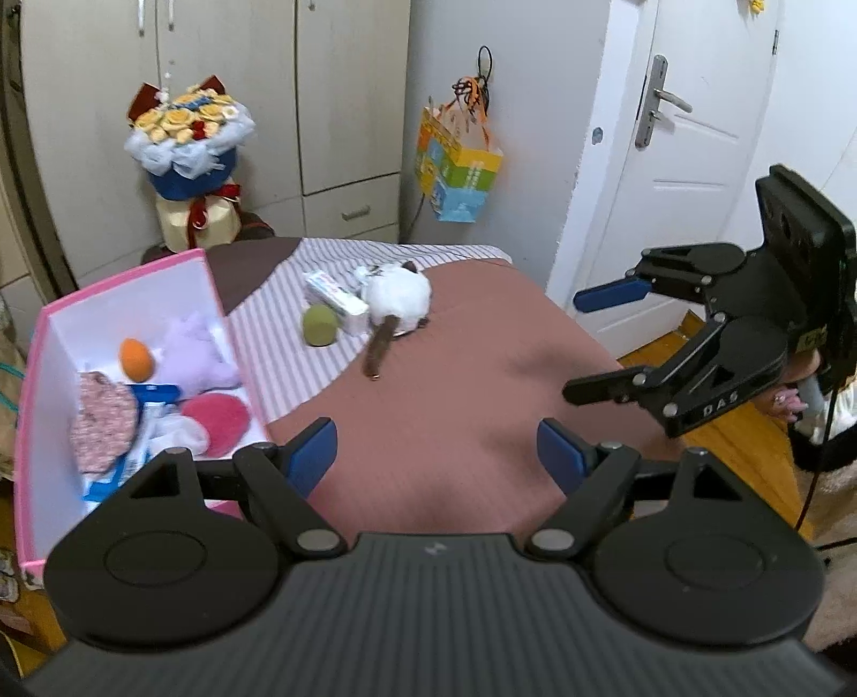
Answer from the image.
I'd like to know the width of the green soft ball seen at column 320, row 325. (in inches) 1.7
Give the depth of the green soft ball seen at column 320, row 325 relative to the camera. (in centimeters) 41.2
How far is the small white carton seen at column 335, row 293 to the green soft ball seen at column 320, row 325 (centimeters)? 4.1
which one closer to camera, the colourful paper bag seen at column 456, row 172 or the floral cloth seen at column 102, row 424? floral cloth
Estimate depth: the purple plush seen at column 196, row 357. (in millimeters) 350
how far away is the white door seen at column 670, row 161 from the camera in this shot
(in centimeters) 81.7
